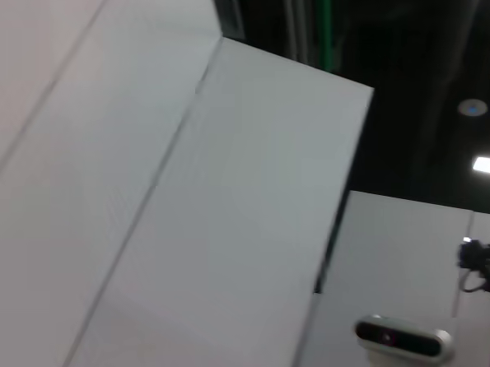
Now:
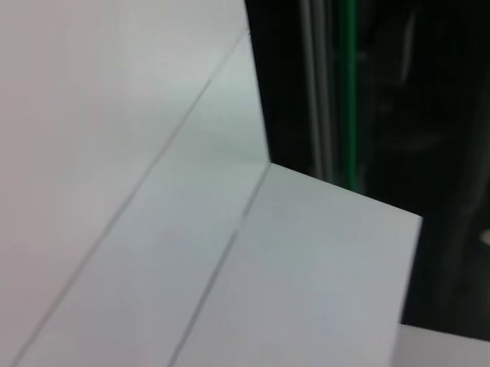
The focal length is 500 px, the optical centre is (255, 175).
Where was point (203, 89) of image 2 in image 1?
out of view
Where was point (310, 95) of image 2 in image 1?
out of view
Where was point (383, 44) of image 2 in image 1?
out of view
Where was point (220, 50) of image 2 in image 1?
out of view
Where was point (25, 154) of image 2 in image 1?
out of view
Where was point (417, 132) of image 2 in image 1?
[397, 0]
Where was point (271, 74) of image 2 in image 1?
out of view
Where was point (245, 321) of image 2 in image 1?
[200, 192]
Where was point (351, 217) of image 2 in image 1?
[304, 91]
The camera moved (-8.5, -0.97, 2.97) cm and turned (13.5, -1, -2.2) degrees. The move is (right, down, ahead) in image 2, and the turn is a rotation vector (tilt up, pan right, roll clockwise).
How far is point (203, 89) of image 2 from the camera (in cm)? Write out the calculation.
Same point in image 1: out of view, so can't triangulate
Estimated depth ≈ 85.1 cm
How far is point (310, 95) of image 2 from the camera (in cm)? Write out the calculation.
Same point in image 1: out of view, so can't triangulate
Estimated depth ≈ 289.5 cm
